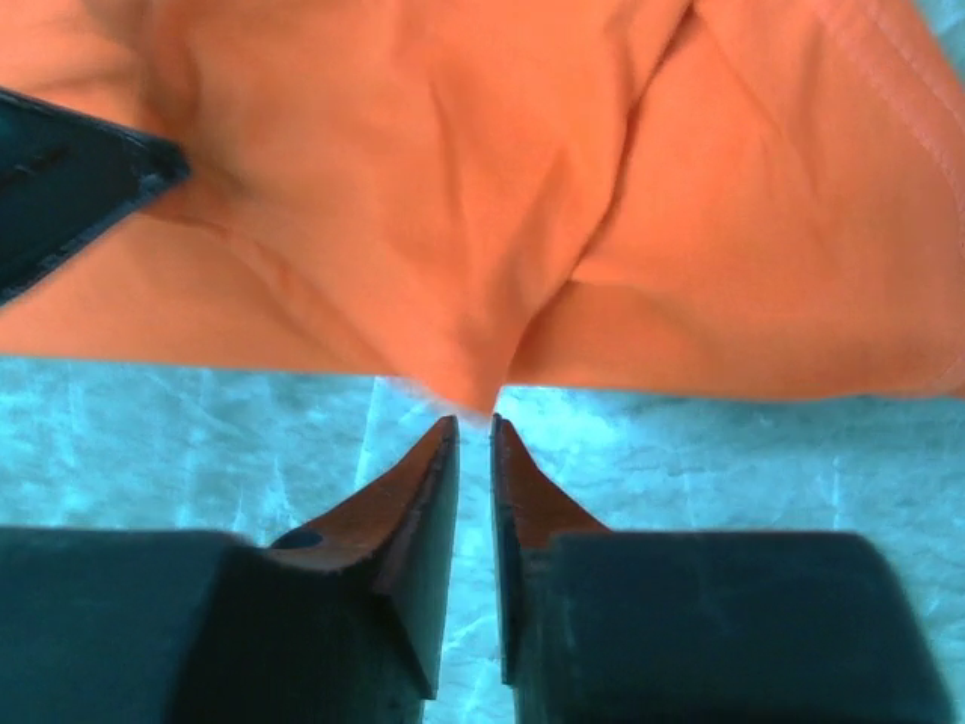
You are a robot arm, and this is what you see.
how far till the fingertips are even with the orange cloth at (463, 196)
0.063 metres.

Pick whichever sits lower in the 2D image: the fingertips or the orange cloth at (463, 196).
The fingertips.

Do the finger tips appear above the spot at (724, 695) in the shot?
Yes.

